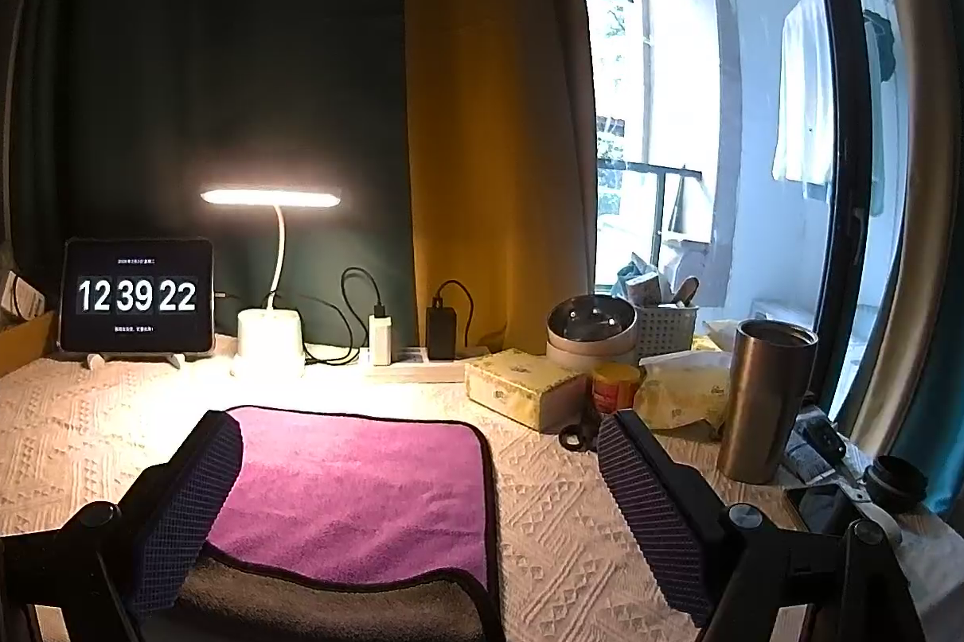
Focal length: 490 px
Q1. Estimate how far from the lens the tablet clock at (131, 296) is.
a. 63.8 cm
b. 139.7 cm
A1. a

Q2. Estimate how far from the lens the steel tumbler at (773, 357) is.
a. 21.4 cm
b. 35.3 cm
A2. b

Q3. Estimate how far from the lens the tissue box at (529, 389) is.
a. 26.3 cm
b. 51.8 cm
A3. b

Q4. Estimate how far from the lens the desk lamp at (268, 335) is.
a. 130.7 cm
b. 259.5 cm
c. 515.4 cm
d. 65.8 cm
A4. d

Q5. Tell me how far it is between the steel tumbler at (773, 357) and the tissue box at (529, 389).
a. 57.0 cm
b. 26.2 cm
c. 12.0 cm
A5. b

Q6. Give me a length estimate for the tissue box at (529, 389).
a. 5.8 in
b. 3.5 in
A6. a

